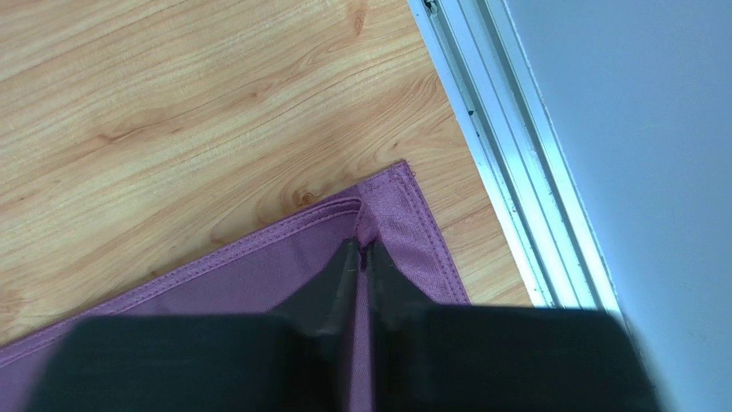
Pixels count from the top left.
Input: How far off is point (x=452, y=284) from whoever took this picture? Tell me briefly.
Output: 0.18 meters, roughly.
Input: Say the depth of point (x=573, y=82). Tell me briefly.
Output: Looks like 0.19 meters.
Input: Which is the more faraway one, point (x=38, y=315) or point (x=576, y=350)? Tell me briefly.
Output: Probably point (x=38, y=315).
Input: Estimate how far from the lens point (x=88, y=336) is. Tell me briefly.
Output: About 0.03 meters.
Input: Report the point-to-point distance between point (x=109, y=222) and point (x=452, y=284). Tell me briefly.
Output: Roughly 0.17 meters.
